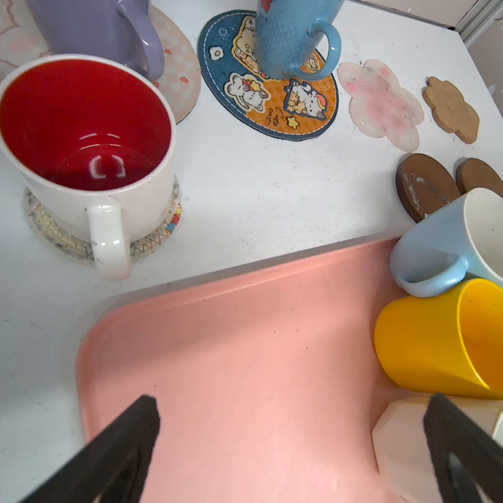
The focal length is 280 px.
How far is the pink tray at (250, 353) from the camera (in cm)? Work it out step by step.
Real size ≈ 24.1 cm
Edge pixels: (78, 393), (382, 371)
Apparent size = √((382 - 78)² + (393 - 371)²) = 305 px
Distance = focal length · real size / apparent size = 280 · 24.1 / 305 = 22.1 cm
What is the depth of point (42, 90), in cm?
16.1
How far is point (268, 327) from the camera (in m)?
0.24
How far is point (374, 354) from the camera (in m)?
0.28
